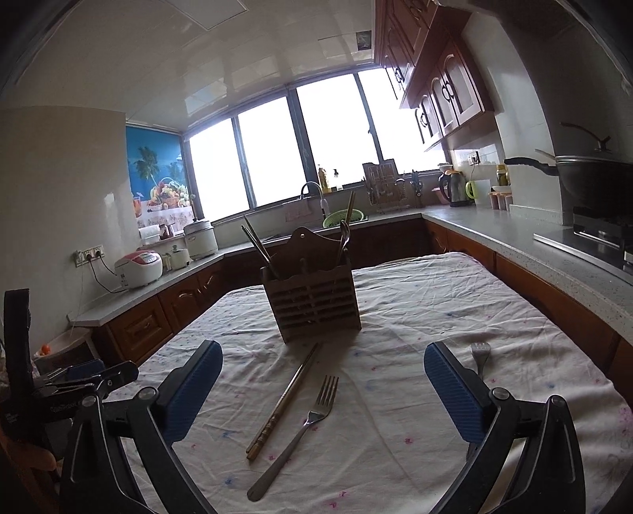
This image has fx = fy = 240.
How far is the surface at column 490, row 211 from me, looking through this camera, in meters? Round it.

0.94

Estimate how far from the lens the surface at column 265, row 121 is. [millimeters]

2107

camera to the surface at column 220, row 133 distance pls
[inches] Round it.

86

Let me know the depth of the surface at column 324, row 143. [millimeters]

2083

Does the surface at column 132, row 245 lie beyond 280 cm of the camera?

Nope.

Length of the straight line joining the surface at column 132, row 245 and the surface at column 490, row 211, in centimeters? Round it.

229

